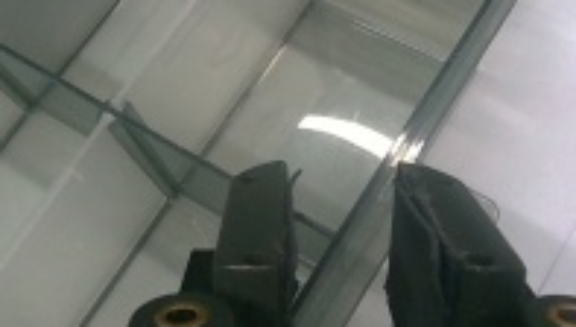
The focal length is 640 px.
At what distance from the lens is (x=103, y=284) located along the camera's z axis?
143 millimetres

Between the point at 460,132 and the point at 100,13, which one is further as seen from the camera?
the point at 100,13

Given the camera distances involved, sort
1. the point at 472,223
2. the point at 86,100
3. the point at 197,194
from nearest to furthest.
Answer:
the point at 472,223, the point at 86,100, the point at 197,194

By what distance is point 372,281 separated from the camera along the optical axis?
0.138m

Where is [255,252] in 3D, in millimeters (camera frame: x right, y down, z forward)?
(-4, 11, 76)

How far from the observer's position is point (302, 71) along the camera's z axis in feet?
0.531

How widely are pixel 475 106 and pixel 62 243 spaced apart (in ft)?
0.322

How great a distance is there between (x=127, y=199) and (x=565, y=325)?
94mm

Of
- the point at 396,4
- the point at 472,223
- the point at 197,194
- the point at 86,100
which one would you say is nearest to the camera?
the point at 472,223

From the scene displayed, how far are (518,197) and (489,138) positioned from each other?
1.6 centimetres

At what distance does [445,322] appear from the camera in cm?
7.2

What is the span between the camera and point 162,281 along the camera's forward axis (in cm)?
14.5

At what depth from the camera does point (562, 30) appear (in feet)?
0.520

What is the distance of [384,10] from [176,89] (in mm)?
63

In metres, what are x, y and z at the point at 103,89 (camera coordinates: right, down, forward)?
(-0.048, -0.019, 0.168)

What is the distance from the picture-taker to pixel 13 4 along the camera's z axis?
147 mm

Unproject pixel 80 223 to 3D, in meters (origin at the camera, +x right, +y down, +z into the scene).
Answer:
(-0.040, 0.012, 0.123)

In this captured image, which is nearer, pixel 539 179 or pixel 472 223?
pixel 472 223

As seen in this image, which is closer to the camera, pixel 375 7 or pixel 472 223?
pixel 472 223

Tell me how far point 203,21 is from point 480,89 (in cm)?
7.0

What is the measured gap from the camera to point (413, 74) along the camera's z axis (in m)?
0.158

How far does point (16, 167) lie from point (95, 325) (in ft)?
0.155

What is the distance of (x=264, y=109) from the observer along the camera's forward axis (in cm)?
15.9
